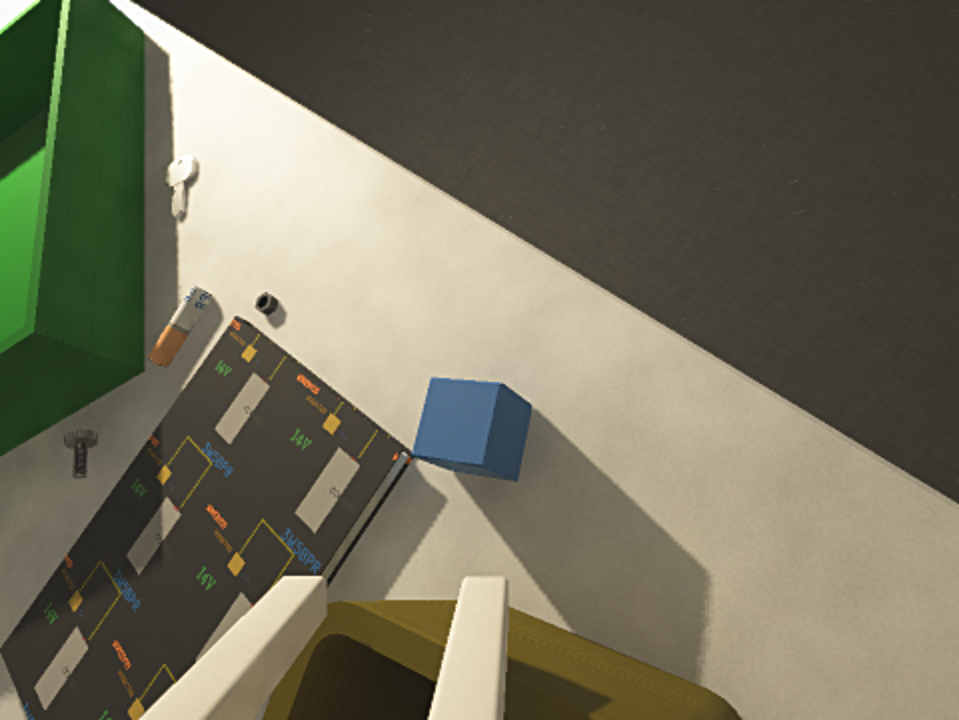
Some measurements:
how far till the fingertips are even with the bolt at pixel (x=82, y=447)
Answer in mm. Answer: That'd be 169 millimeters.
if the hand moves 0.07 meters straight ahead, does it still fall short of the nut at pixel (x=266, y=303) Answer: yes
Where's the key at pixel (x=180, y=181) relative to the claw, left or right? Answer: left
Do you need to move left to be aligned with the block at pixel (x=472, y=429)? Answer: no
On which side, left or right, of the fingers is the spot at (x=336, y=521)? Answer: Pretty sure it's left.
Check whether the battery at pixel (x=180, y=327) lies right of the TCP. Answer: no
